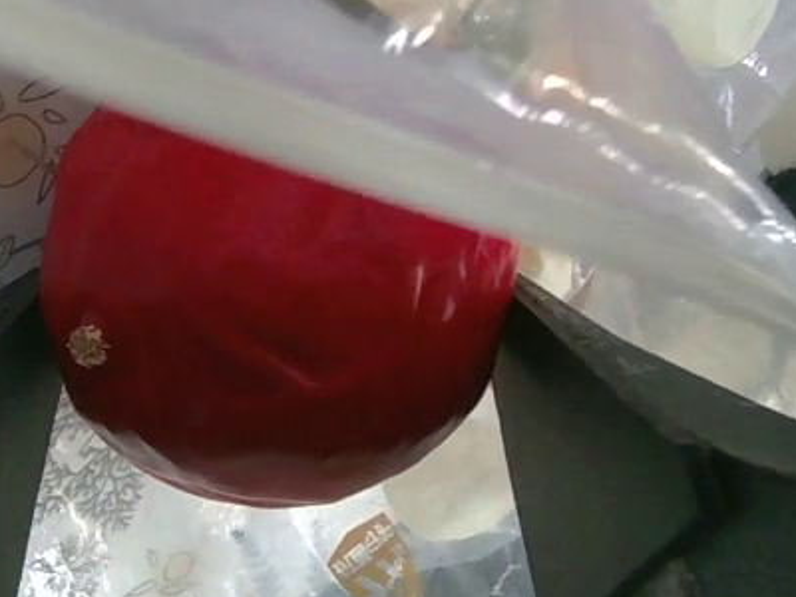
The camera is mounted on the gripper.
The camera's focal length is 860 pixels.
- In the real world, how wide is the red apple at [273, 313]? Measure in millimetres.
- ~63 millimetres
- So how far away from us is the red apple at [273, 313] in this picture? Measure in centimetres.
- ~10.7 centimetres
